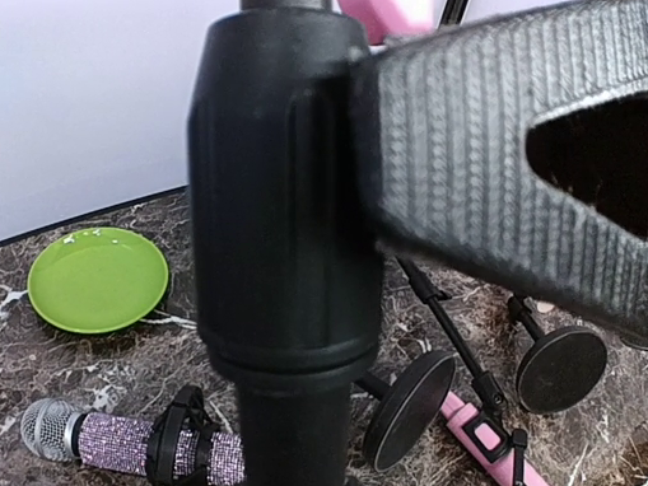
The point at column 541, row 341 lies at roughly 40 cm from the camera.
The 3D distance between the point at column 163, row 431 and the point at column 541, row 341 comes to 36 cm.
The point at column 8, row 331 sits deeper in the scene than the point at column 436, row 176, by 30 cm.
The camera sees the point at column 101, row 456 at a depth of 25 cm.
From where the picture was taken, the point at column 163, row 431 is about 24 cm away.
